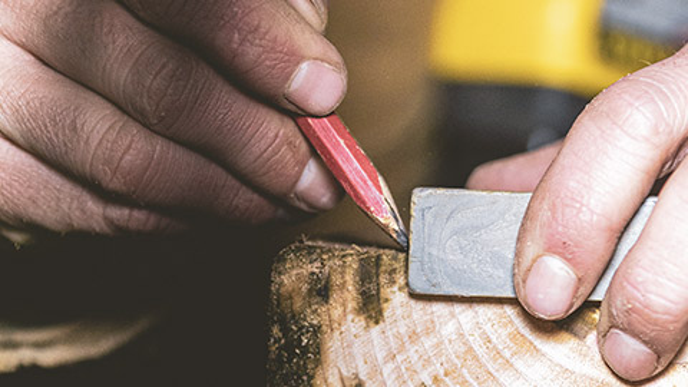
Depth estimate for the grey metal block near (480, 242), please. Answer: 7.8 inches.
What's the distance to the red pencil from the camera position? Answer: 8.6 inches.
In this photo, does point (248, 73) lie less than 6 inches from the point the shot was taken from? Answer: No.
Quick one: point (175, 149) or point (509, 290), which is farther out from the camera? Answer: Point (175, 149).
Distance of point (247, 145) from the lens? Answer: 9.4 inches.
